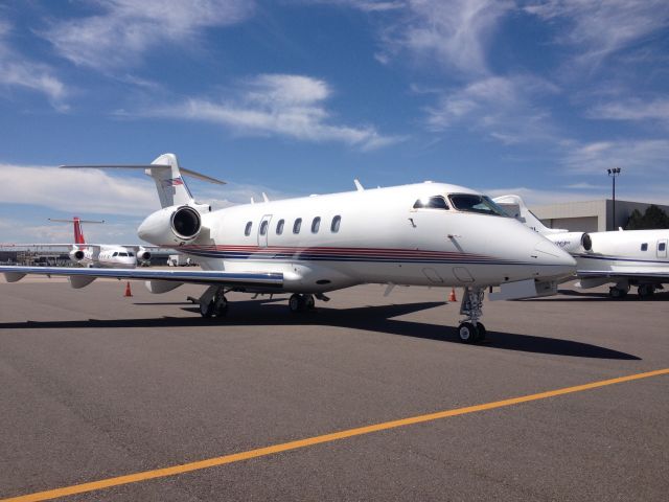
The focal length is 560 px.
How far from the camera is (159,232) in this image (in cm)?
1652

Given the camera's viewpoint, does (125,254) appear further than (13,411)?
Yes

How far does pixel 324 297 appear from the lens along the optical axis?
14.6 meters

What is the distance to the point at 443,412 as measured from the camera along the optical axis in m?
5.31

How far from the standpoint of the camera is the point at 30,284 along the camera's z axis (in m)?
30.3

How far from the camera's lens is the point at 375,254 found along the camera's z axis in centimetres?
1080

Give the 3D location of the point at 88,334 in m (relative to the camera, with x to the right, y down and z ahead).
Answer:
(-4.62, 1.56, 10.50)

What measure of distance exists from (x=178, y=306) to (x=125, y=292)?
20.0 feet

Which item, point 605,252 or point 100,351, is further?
point 605,252

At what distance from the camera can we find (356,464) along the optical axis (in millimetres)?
3975

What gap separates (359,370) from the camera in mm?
7227

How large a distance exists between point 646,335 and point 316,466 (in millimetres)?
9395

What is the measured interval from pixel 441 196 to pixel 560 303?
10635 millimetres

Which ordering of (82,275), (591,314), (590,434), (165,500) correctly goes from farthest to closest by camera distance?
1. (591,314)
2. (82,275)
3. (590,434)
4. (165,500)

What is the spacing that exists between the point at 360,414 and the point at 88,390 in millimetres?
3047

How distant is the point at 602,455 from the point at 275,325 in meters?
8.54

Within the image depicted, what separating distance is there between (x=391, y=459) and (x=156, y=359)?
194 inches

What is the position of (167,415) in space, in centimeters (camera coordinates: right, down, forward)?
(-154, 152, 518)

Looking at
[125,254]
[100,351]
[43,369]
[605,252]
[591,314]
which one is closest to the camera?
[43,369]

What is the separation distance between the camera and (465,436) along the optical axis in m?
4.60

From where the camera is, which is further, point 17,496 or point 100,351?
point 100,351

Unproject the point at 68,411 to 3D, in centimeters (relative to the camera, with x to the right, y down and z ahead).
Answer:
(-251, 151, 528)

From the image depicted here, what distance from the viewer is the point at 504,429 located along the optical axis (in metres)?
4.80
